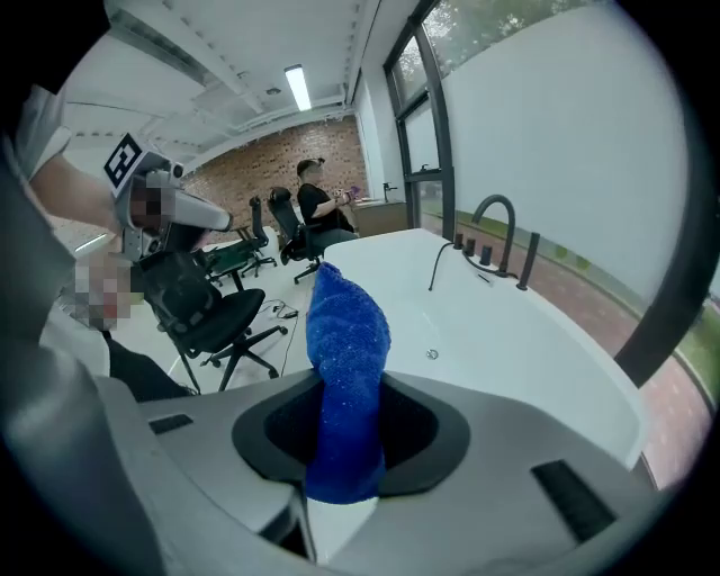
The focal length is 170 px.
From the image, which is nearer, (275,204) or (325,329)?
(325,329)

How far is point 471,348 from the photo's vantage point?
62.8cm

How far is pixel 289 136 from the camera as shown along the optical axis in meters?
2.313

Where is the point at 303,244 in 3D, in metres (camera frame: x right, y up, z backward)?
(-0.537, 0.435, -1.571)

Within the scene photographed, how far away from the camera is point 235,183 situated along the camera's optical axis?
2.609 metres

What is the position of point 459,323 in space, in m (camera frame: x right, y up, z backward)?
(0.467, -0.157, -0.716)

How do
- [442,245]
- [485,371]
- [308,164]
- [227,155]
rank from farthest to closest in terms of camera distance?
[227,155]
[308,164]
[442,245]
[485,371]

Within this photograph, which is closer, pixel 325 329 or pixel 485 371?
pixel 325 329

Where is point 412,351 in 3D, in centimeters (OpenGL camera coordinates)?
(27.2, -31.5, -81.7)

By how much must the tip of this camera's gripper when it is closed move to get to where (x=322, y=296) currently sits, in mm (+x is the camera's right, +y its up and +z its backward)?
(-17, 49, -5)

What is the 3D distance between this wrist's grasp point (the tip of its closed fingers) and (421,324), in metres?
0.921

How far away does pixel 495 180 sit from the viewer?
0.784 m

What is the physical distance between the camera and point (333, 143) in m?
2.460

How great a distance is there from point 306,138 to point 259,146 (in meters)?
0.916

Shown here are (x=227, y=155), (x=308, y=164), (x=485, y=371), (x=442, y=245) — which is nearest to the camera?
(x=485, y=371)

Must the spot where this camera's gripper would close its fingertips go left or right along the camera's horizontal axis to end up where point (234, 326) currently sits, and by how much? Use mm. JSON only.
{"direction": "left", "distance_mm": 598}

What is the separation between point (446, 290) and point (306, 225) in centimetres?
122.1

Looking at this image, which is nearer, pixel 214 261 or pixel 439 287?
pixel 439 287

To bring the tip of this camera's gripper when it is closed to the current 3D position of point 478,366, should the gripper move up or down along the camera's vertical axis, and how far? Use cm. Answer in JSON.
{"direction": "down", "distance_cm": 25.9}

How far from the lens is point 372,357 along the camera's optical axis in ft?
0.310

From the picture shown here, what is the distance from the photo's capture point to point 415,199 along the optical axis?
6.439ft

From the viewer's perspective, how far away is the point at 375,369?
0.303 ft

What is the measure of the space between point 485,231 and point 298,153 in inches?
125.92

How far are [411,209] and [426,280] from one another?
1.470 metres

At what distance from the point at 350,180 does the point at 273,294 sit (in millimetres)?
2433

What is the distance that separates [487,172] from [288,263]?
2.557 m

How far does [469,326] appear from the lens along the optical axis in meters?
0.650
